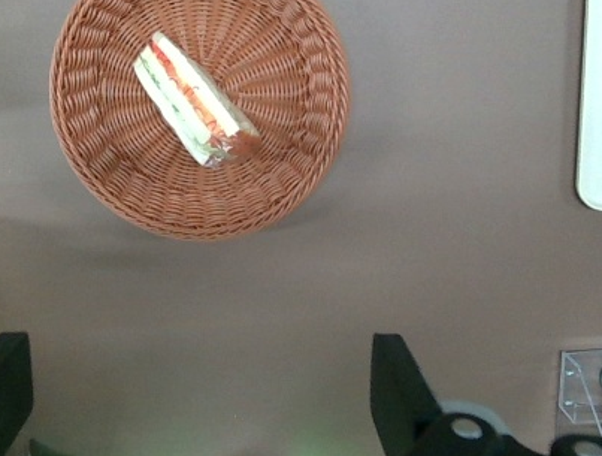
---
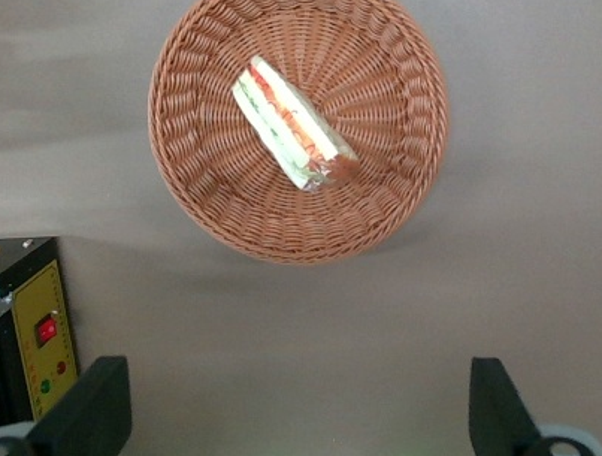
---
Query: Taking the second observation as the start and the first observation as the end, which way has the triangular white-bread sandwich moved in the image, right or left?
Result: left
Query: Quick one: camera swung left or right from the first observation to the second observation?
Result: left
